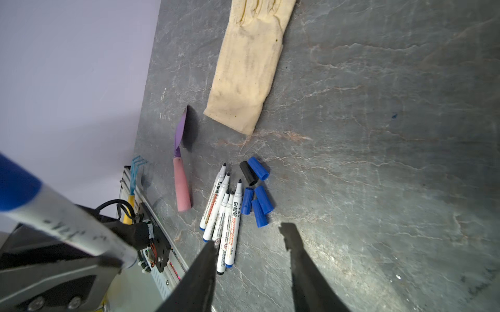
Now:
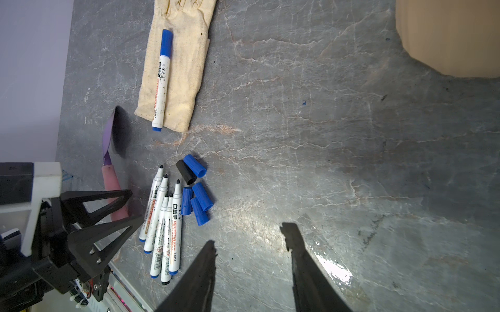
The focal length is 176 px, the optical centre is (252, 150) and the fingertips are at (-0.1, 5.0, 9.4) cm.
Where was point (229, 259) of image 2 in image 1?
[287, 267]
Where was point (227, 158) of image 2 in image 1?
[293, 165]
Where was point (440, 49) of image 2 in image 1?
out of view
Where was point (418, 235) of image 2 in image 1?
out of view
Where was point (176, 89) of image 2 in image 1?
[245, 93]
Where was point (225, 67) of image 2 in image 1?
[298, 73]
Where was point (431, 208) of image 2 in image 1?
out of view
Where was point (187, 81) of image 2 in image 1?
[257, 86]
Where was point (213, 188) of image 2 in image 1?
[274, 193]
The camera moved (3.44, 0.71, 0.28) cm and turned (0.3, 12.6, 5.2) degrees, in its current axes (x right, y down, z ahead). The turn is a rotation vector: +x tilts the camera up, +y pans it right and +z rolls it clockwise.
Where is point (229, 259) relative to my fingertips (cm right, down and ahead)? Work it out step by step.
Match in image 1: (287, 267)
Lens distortion: small
With the camera's turn undone = (287, 267) rotated by (-0.3, -12.6, -5.2) degrees = (258, 264)
Disparity in x = 258 - 229 = 29 px
Pixels from centre = 258 - 252 = 6 px
Depth = (focal length * move right - pixels from centre * move ahead) / disparity = (176 * 3.44 - 6 * 0.28) / 29 = (605.44 - 1.68) / 29 = 603.76 / 29 = 20.8 cm
Right of the camera ~ -2.8 cm
Down from the camera ~ 12.1 cm
From the fingertips = (right, down, depth) - fingertips = (-2.8, 12.1, 20.8) - (-0.1, 5.0, 9.4) = (-2.7, 7.1, 11.4) cm
Between the fingers? no
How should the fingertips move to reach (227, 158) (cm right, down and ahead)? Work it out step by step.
Match in image 1: (293, 165)
Lens distortion: small
With the camera's turn undone = (293, 165) rotated by (-0.3, -12.6, -5.2) degrees = (255, 164)
Disparity in x = 255 - 227 = 28 px
Pixels from centre = 255 - 252 = 3 px
Depth = (focal length * move right - pixels from centre * move ahead) / disparity = (176 * 3.44 - 3 * 0.28) / 28 = (605.44 - 0.84) / 28 = 604.6 / 28 = 21.6 cm
Right of the camera = (x - centre x) * depth / focal length = (227 - 252) * 21.6 / 176 = -3.1 cm
Down from the camera = (y - centre y) * depth / focal length = (158 - 150) * 21.6 / 176 = 1.0 cm
From the fingertips = (right, down, depth) - fingertips = (-3.1, 1.0, 21.6) - (-0.1, 5.0, 9.4) = (-3.0, -4.0, 12.2) cm
Between the fingers? no
